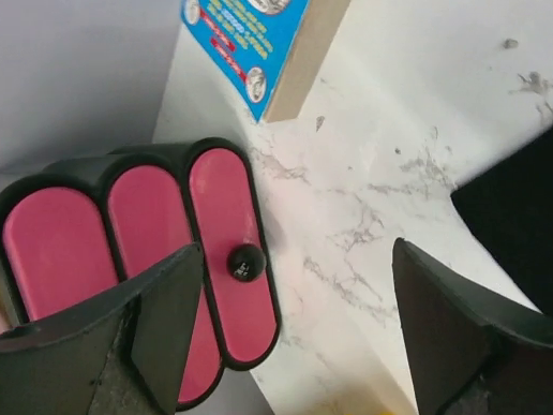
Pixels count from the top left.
### pixel column 345, row 116 or pixel column 414, row 341 nearer to camera
Use a full sentence.
Of pixel column 345, row 116 and pixel column 414, row 341, the lower depth value goes to pixel column 414, row 341.

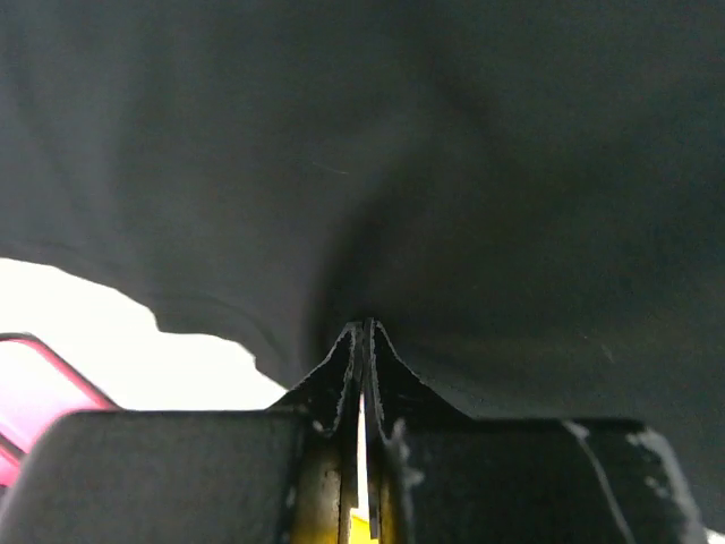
### pixel column 598, row 40 or pixel column 478, row 257 nearer to camera
Use a full sentence.
Of pixel column 598, row 40 and pixel column 478, row 257, the lower depth value goes to pixel column 598, row 40.

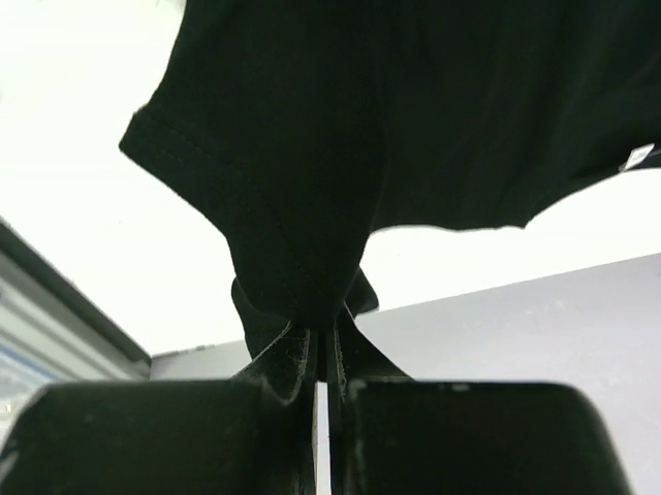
### pixel column 472, row 53 or pixel column 255, row 455 nearer to camera
Use a full sentence.
Of pixel column 472, row 53 and pixel column 255, row 455, the lower depth value goes to pixel column 255, row 455.

